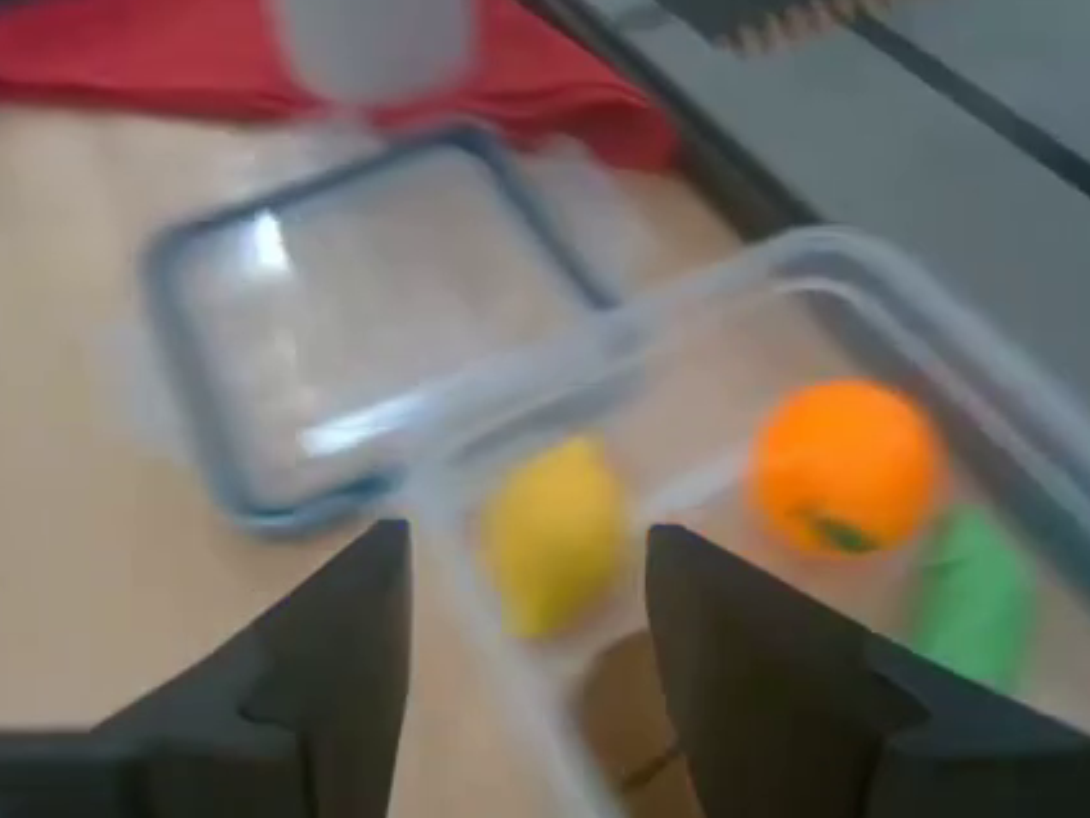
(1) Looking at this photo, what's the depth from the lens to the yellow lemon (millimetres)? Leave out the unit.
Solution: 245
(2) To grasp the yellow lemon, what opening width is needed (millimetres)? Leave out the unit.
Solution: 47
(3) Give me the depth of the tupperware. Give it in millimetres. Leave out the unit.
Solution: 218
